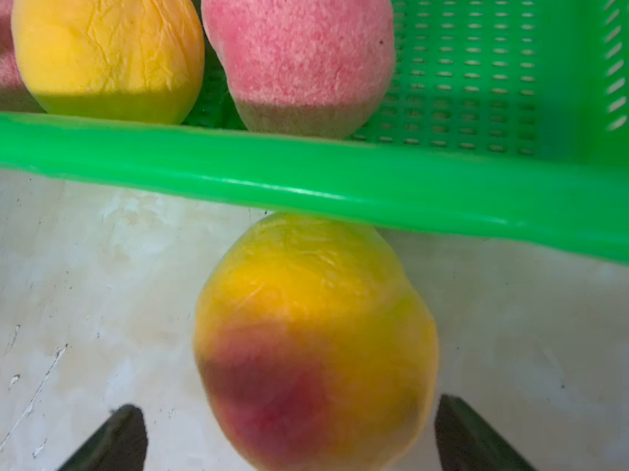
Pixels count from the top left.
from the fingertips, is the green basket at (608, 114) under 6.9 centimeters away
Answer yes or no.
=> no
